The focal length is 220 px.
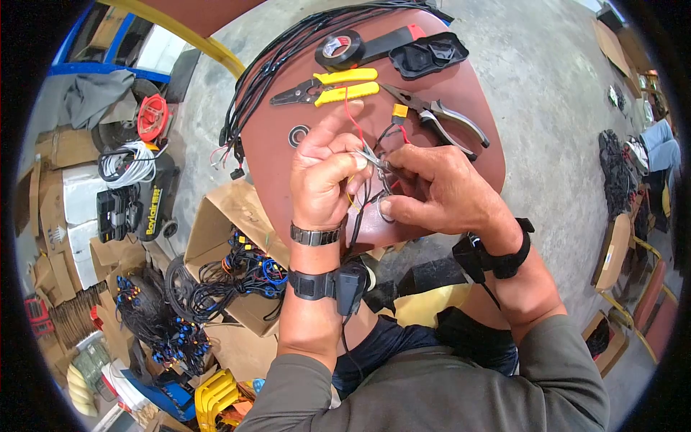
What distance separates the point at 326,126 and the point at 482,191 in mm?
170

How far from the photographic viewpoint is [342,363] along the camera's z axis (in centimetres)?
37.4

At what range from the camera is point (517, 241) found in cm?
19.7

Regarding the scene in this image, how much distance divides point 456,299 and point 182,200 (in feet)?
4.25

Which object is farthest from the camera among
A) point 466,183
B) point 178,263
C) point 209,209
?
point 178,263

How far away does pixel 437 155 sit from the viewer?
7.45 inches

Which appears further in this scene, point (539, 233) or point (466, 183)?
point (539, 233)

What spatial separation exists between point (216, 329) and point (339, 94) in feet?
4.15

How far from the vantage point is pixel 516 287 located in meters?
0.22

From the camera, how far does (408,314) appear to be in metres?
0.53

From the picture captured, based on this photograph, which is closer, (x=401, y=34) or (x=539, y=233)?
(x=401, y=34)

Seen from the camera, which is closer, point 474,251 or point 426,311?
point 474,251

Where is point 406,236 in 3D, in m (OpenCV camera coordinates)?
(0.079, 0.024, 0.310)

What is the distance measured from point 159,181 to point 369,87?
3.536ft

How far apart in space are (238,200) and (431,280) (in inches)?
24.77

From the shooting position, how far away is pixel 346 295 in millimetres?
262

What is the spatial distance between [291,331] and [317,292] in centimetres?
8.4

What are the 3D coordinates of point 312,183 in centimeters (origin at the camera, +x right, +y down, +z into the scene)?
(-3.7, -3.4, 20.6)

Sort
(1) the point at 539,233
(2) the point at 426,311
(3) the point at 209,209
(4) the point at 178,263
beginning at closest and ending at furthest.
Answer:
(2) the point at 426,311 < (3) the point at 209,209 < (1) the point at 539,233 < (4) the point at 178,263

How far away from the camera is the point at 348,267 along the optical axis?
265 millimetres

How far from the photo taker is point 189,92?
0.78 meters

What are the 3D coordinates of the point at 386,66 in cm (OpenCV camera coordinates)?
(5.0, -21.5, 25.3)

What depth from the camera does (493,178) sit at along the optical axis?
264 mm
